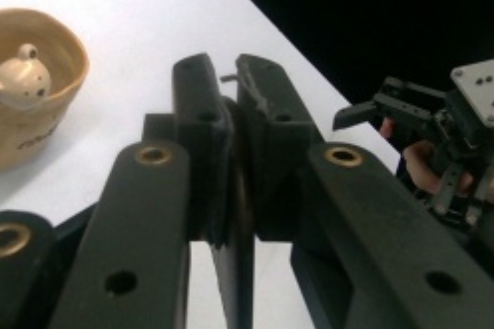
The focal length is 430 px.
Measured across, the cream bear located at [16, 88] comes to three centimetres.
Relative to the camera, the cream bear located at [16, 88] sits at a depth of twenty-one centimetres.
